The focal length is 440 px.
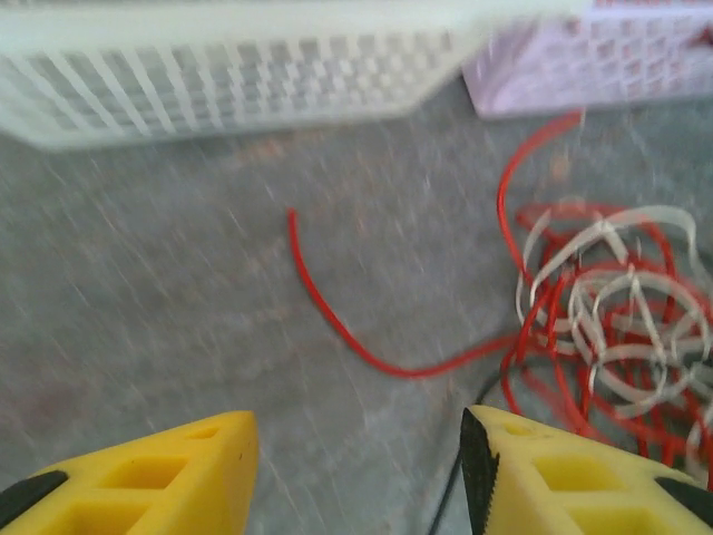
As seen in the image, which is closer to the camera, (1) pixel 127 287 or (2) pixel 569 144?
(1) pixel 127 287

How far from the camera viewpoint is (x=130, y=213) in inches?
7.89

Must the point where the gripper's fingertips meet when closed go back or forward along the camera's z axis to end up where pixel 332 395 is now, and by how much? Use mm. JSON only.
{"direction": "forward", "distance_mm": 97}

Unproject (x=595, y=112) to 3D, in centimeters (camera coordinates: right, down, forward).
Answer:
(15.0, -9.6, 26.7)

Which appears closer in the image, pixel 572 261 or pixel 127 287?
pixel 127 287

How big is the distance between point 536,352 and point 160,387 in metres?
0.17

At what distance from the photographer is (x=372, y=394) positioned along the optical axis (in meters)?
0.19

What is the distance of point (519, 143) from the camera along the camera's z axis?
249 mm

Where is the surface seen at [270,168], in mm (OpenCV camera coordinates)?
(-40, -50, 219)

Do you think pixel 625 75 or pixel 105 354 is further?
pixel 625 75

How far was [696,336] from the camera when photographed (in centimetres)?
22.9

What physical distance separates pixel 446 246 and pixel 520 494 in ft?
0.55

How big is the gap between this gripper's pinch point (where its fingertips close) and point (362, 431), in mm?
101

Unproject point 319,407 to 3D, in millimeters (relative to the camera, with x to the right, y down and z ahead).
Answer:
(-14, 60, 188)

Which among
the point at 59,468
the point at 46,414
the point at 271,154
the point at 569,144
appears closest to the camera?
the point at 59,468

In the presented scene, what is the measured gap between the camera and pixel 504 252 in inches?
8.90

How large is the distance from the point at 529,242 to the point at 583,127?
0.293 feet

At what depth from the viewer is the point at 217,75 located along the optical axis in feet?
0.51

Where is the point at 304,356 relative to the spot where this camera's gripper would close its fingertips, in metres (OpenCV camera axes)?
(-0.022, 0.004, 0.100)

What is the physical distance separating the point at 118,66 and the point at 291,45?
0.179ft

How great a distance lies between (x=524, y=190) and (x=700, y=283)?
111 mm

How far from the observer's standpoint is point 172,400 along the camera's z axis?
0.588ft

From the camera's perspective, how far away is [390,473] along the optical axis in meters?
0.18

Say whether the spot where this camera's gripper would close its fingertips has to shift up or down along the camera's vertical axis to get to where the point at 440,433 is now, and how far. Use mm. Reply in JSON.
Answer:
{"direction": "down", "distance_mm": 38}

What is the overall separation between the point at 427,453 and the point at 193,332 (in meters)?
0.11

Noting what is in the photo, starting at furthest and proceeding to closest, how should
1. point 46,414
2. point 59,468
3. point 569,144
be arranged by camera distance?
point 569,144 > point 46,414 > point 59,468

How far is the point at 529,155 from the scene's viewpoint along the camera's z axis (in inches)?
9.77
